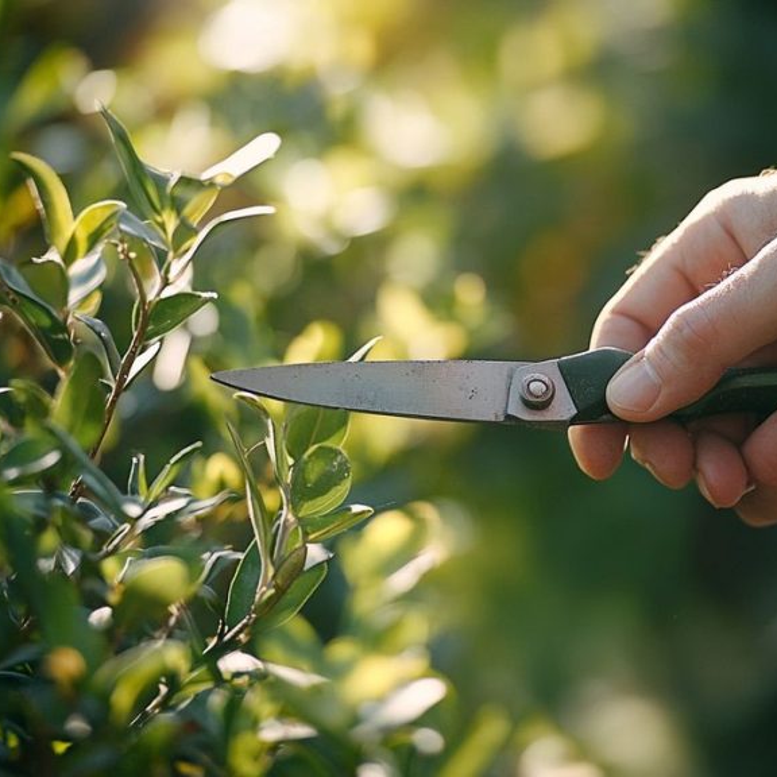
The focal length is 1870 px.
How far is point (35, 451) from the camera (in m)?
0.370
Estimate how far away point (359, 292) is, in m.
0.667
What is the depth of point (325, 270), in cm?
63.7
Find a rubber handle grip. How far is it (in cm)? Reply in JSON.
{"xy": [760, 401], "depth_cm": 55.1}
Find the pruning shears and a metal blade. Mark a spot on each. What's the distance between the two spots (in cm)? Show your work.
Pruning shears: at (565, 393), depth ≈ 52.7 cm
Metal blade: at (389, 386), depth ≈ 48.8 cm
Offset in the image plane ≈ 4.7 cm
Depth offset = 52.7 − 48.8 = 3.9 cm
Total distance = √(offset in the image plane² + depth offset²) = √(4.7² + 3.9²) = 6.1 cm
